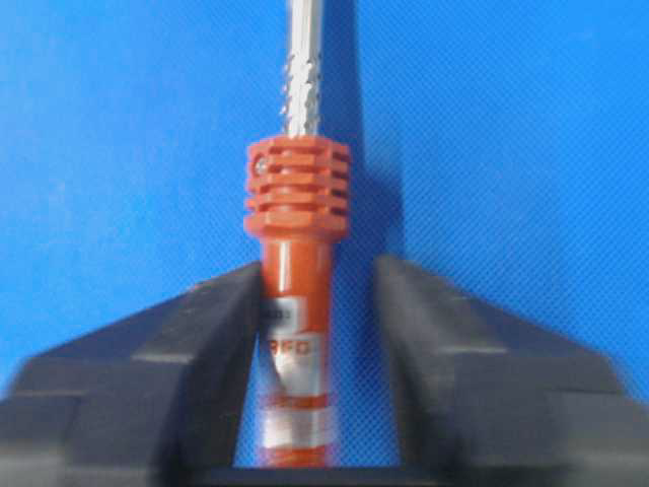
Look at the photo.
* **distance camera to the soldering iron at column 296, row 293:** 144 millimetres
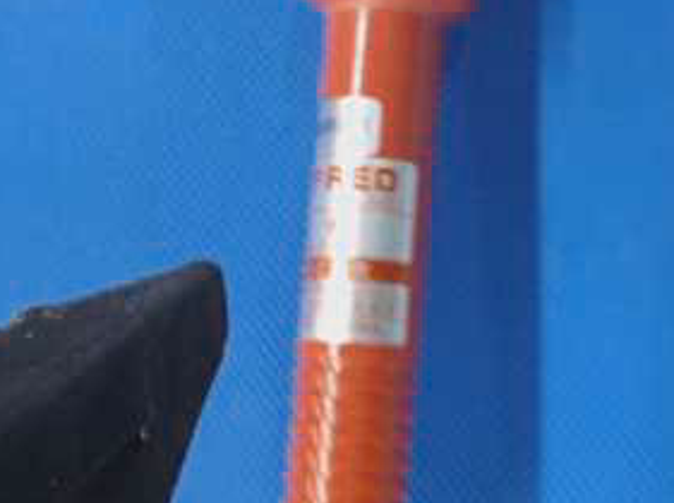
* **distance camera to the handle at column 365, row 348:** 194 millimetres
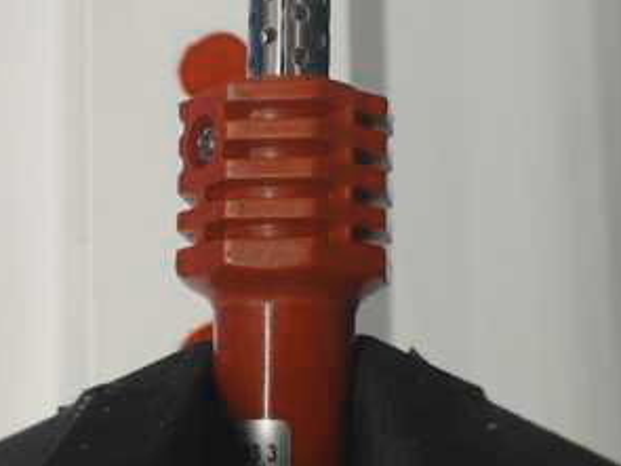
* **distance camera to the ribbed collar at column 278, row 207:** 143 millimetres
